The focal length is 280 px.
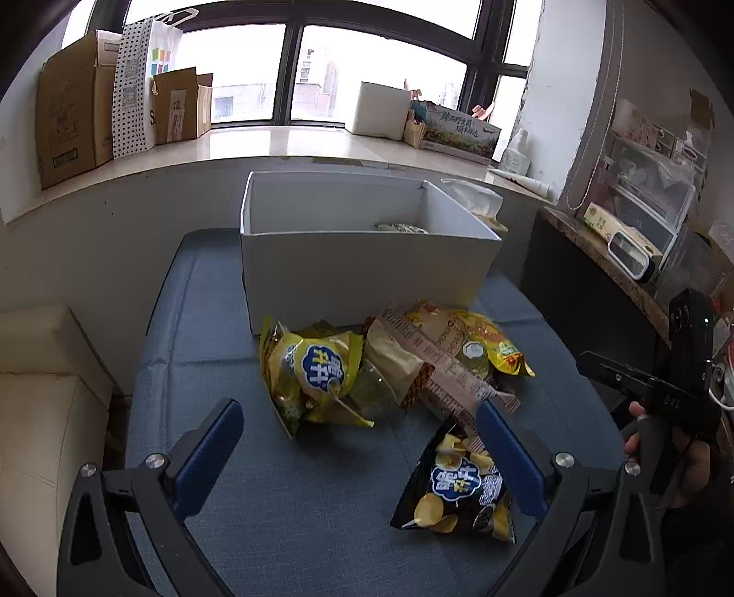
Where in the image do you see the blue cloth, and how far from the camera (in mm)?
(207, 322), 290 mm

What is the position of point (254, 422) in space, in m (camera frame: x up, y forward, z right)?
(-0.091, 0.221, -0.094)

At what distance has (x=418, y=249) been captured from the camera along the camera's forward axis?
274mm

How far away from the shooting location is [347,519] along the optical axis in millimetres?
176

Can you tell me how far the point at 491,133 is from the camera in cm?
73.4

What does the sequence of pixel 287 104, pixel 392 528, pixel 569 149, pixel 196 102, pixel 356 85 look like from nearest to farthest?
pixel 392 528
pixel 196 102
pixel 569 149
pixel 356 85
pixel 287 104

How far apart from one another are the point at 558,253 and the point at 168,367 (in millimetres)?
1072

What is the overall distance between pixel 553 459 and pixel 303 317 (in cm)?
26.3

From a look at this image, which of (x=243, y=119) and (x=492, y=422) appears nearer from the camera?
(x=492, y=422)

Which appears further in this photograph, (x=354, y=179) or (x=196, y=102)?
(x=196, y=102)

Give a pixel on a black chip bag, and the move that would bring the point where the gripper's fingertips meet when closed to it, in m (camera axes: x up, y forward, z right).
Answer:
[459,487], offset (-0.093, 0.046, 0.074)

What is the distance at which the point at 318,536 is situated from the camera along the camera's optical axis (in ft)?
0.530

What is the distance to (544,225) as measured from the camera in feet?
2.223

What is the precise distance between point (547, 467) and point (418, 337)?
215 mm

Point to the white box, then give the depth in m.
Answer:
(363, 271), 0.274 m

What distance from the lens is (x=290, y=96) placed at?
2.327ft

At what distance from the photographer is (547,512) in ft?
0.149

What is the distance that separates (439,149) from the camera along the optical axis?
0.745 meters

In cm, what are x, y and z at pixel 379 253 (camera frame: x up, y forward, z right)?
(6.2, 26.4, 1.6)

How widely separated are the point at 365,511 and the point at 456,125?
95.7cm
